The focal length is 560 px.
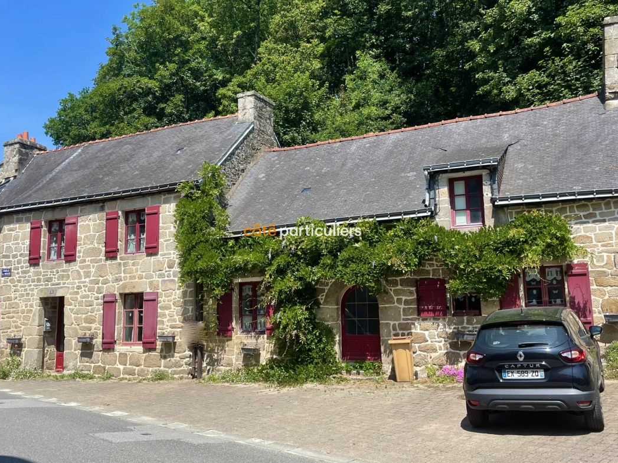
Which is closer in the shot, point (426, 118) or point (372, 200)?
point (372, 200)

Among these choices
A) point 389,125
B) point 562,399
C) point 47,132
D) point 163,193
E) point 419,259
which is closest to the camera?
point 562,399

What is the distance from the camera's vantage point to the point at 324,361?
490 inches

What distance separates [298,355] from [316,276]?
6.24 feet

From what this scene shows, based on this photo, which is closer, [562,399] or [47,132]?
[562,399]

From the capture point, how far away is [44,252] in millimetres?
16243

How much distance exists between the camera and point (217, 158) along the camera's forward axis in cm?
1558

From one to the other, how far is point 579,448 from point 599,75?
15635 millimetres

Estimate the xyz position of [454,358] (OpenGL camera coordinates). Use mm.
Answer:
(2980, -2595, -11448)

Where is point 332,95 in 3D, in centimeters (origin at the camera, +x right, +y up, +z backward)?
(122, 722, -2958)

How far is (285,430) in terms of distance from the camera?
7805 mm

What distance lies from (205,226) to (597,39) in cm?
1444

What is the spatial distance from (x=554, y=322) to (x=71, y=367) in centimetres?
1292

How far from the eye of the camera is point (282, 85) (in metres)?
24.0

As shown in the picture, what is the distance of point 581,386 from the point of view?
6.27 metres

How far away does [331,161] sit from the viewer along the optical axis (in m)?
16.0

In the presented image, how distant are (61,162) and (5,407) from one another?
11830 mm

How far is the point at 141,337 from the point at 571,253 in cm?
1054

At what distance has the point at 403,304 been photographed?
12023 mm

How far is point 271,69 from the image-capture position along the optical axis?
26.9 meters

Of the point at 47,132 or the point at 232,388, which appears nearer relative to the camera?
the point at 232,388

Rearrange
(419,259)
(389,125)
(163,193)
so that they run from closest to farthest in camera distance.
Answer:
(419,259), (163,193), (389,125)

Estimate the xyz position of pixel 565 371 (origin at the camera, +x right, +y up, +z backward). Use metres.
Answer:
(2.89, -1.59, -6.34)
